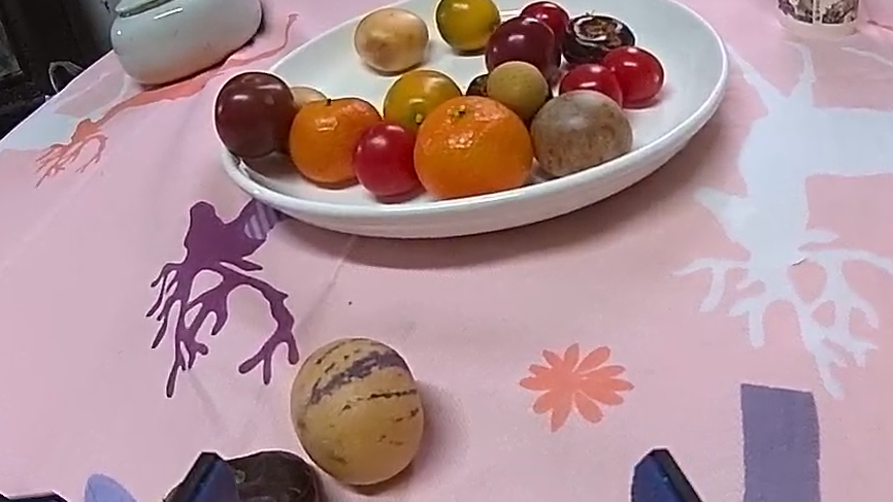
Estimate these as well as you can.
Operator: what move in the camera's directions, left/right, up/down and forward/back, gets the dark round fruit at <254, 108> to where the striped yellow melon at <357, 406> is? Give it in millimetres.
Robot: Right by 62 millimetres / down by 113 millimetres / back by 108 millimetres.
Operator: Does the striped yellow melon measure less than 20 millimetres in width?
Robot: No.
